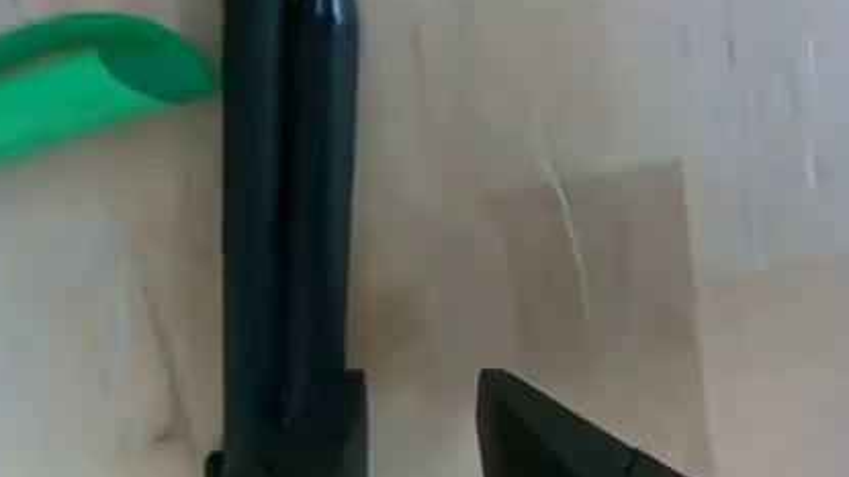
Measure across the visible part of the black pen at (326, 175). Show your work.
True span ≈ 1.1 cm
Edges: (286, 174), (352, 176)
Span in the image = √((352 − 286)² + (176 − 174)²) = 66 px
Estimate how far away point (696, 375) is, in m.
0.12
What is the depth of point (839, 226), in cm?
11.2
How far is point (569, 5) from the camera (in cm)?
10.5
